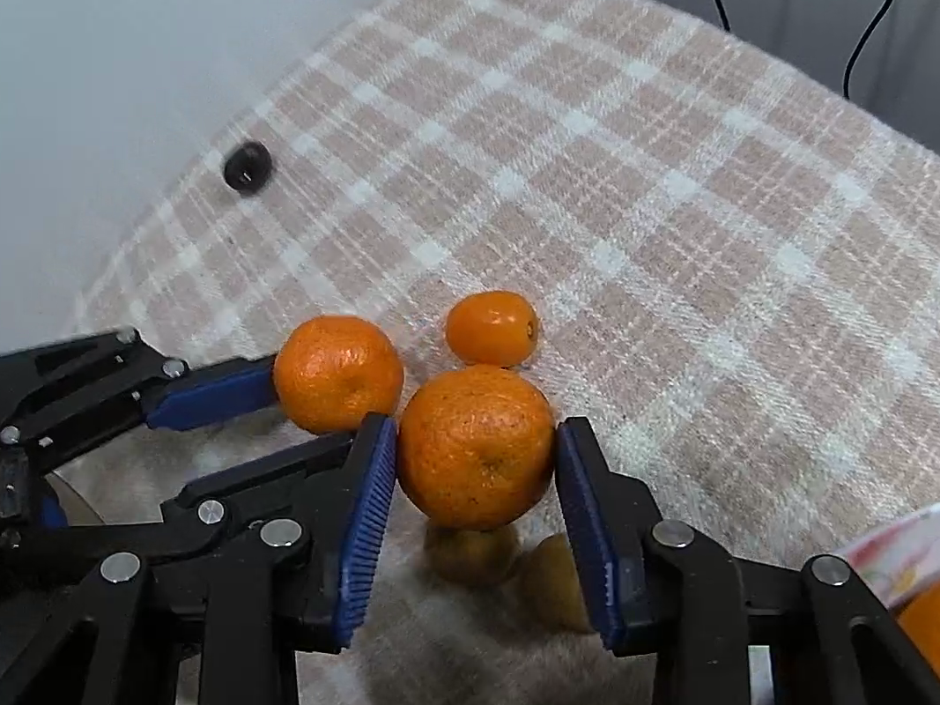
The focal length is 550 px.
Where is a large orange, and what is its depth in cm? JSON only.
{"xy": [477, 430], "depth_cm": 11.1}
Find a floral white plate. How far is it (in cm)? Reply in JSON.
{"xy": [899, 558], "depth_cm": 8.5}
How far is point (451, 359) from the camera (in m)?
0.176
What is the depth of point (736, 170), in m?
0.171
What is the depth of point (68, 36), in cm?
18.8
